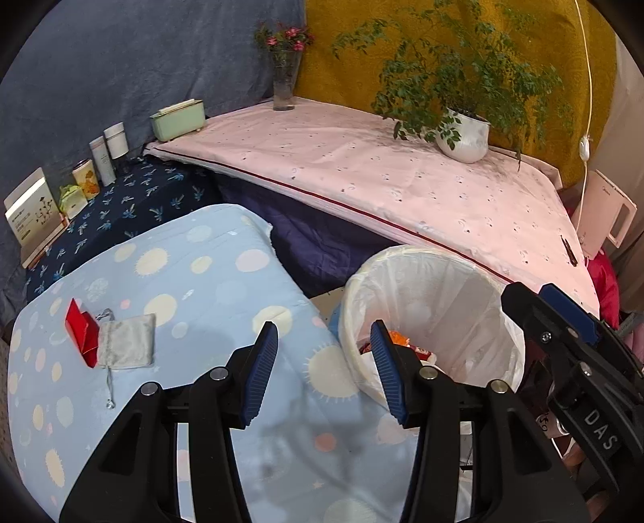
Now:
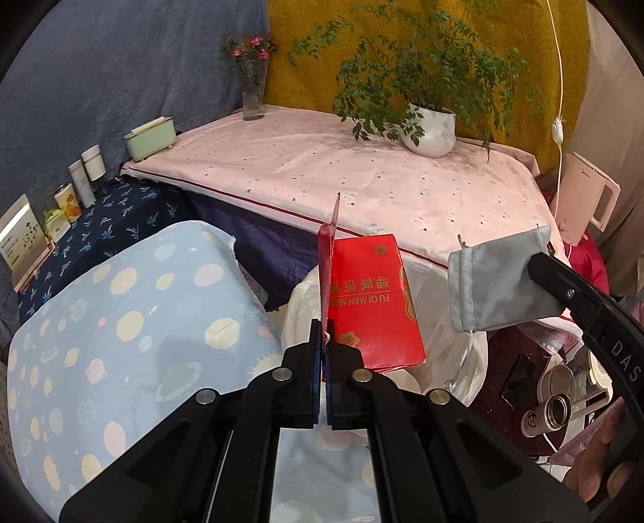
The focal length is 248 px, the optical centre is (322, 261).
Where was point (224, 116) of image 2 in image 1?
[253, 104]
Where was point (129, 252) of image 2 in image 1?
[156, 232]
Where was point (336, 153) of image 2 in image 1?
[375, 149]
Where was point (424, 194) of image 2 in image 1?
[463, 197]
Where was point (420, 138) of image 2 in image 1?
[456, 142]
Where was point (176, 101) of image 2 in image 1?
[206, 85]
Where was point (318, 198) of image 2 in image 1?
[367, 191]
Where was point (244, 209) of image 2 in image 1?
[286, 197]
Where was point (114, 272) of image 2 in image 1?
[140, 252]
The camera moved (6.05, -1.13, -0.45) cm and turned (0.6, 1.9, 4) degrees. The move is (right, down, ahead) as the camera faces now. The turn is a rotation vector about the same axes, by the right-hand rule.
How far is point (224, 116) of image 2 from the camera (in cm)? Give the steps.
Match in image 1: (253, 104)
Lens distortion: too large to triangulate
Depth: about 100.7 cm
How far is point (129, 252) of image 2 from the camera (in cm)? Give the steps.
Match in image 1: (156, 232)
Lens distortion: too large to triangulate
Depth: about 38.3 cm
